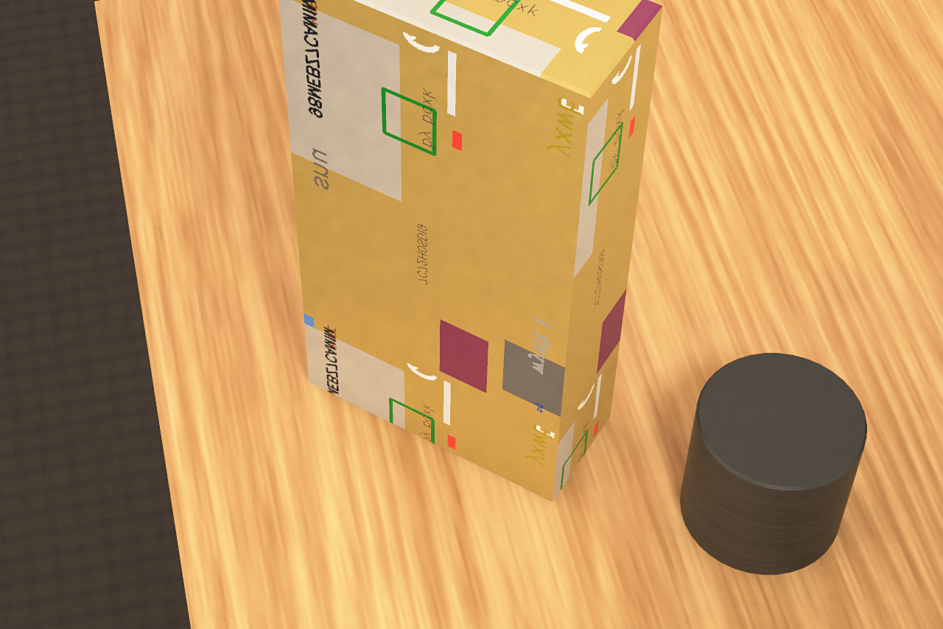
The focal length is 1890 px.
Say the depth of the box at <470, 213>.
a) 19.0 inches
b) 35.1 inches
a) 19.0 inches
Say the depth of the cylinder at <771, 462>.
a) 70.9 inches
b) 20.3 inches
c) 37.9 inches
b) 20.3 inches
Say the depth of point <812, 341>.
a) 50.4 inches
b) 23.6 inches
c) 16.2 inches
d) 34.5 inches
b) 23.6 inches
